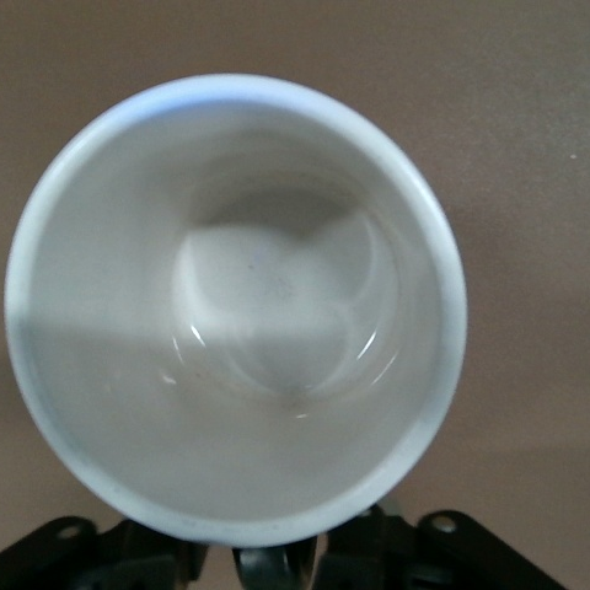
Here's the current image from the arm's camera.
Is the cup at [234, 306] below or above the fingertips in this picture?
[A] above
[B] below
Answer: A
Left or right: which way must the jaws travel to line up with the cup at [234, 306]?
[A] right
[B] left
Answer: B
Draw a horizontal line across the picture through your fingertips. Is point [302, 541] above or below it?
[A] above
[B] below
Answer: B
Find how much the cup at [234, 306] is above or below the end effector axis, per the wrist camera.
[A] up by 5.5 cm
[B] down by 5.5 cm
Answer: A
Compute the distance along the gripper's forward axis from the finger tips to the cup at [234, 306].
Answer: 1.2 cm.
